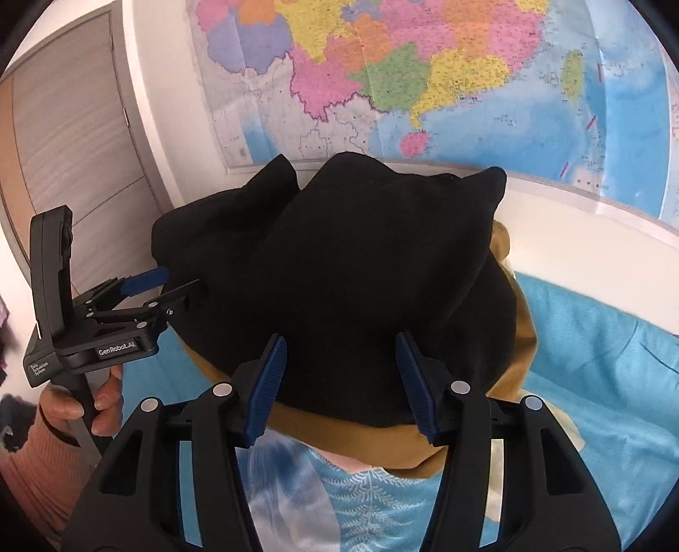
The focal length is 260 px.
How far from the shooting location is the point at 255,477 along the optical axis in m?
0.159

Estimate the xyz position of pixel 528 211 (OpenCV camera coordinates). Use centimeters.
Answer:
(16.3, -5.4, 17.8)

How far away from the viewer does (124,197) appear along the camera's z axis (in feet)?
2.840

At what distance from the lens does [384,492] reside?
13.8 centimetres

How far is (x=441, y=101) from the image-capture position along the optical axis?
17.4 centimetres

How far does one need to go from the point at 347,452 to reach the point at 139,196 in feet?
4.408

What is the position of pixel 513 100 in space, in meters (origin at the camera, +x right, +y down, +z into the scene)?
(0.132, -0.133, 0.132)

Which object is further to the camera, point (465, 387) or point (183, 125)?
point (183, 125)

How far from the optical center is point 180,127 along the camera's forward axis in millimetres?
555

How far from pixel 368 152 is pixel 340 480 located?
30.8 centimetres

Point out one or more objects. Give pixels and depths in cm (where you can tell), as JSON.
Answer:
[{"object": "black garment", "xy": [361, 276]}, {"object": "brown garment", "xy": [382, 442], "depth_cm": 9.8}, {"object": "light blue patterned sheet", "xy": [594, 382]}, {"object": "wooden door", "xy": [72, 140]}]

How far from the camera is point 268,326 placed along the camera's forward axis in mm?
144

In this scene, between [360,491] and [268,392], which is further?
[360,491]

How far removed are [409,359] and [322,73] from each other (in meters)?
0.291

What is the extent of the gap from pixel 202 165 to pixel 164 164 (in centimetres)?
51.5

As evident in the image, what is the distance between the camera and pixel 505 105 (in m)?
0.140

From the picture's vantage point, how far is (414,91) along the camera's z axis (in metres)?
0.184

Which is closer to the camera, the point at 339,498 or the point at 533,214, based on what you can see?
the point at 339,498
